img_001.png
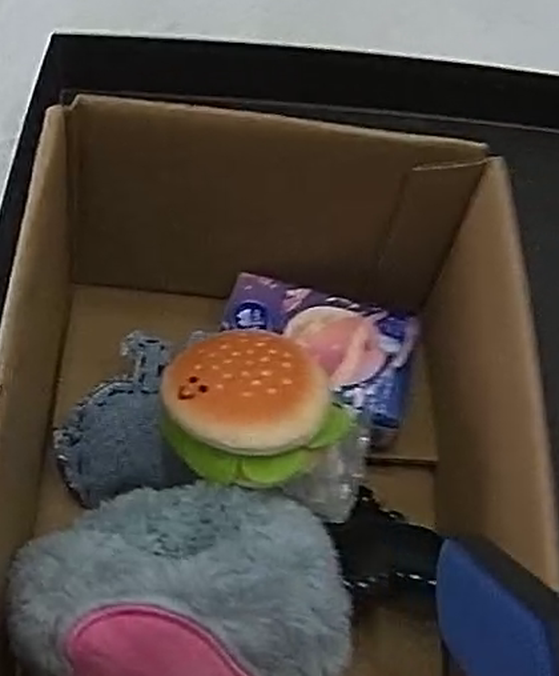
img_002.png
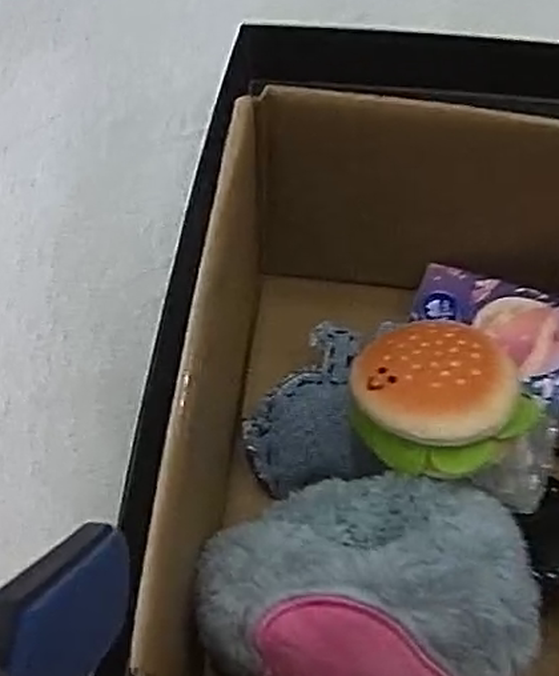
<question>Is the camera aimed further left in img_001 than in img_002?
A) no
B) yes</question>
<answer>A</answer>
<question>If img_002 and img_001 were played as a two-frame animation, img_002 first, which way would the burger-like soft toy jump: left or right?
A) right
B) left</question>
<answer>B</answer>
